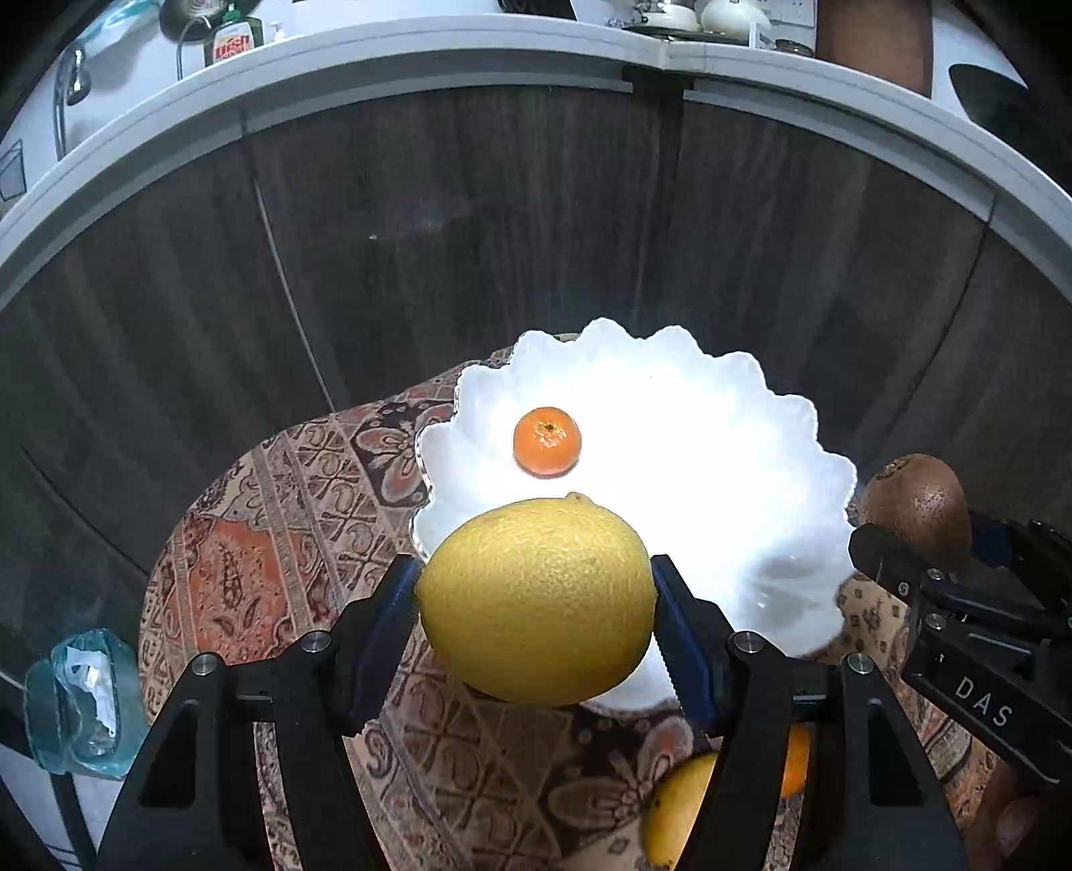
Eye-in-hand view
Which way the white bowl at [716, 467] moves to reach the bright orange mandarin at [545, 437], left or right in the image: left.
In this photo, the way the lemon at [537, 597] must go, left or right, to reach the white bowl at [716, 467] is right.
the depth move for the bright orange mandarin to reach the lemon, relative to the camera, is closer
